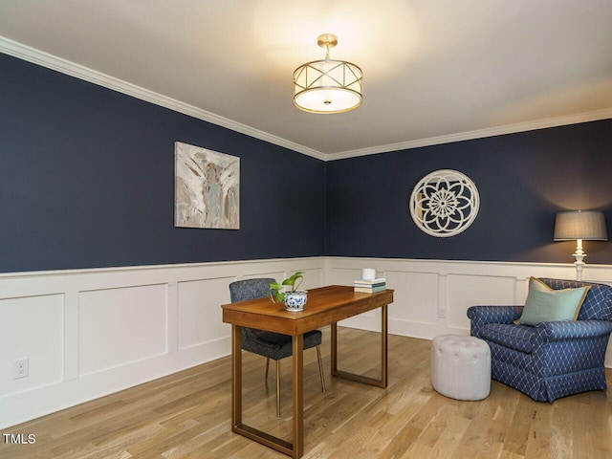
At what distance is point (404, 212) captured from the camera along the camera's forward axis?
4883mm

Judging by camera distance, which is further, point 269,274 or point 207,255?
point 269,274

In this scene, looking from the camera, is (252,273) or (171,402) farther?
(252,273)

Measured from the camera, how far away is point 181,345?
11.6ft

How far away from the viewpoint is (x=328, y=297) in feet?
9.04

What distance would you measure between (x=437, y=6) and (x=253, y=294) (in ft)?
7.30

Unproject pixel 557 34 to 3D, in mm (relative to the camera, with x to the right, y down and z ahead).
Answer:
(1511, -1171, 2326)

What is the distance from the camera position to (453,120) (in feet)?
13.0

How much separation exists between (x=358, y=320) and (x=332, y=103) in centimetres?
346

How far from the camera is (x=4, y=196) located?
246 cm

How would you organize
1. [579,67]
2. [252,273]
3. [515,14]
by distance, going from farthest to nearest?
[252,273] > [579,67] > [515,14]

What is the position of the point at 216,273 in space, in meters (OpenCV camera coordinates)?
(-0.89, 0.43, 3.85)

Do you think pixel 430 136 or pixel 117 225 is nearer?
pixel 117 225

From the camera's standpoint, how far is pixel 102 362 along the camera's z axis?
294 centimetres

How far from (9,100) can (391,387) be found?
3.40m

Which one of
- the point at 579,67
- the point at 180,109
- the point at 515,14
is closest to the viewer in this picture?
the point at 515,14

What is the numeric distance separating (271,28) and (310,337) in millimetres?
2098

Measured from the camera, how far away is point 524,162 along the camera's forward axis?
13.5 feet

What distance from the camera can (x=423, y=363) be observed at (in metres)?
3.70

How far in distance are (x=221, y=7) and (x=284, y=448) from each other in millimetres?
2439

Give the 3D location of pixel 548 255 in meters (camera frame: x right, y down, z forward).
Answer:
(2.49, 0.27, 3.97)

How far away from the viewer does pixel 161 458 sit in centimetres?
209

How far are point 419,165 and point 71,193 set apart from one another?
12.2 ft
